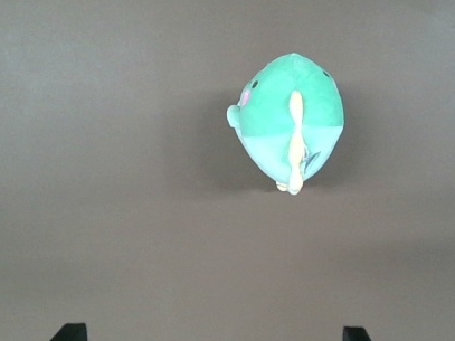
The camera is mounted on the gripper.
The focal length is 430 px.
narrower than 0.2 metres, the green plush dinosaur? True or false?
True

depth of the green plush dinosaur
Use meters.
0.395

